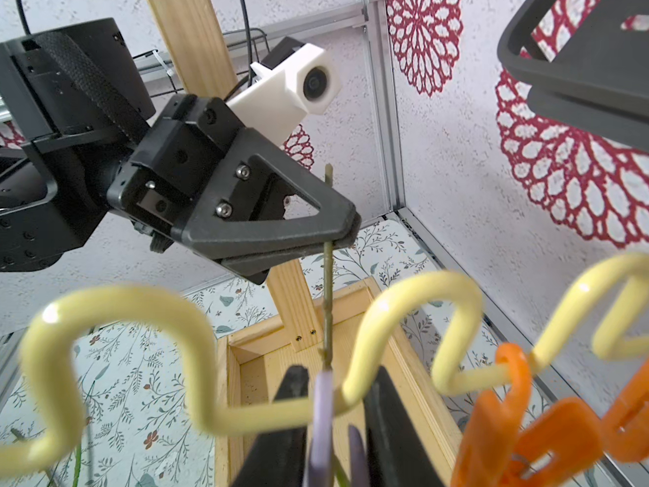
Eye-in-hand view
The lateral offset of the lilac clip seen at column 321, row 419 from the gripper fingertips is 0.3 cm left.
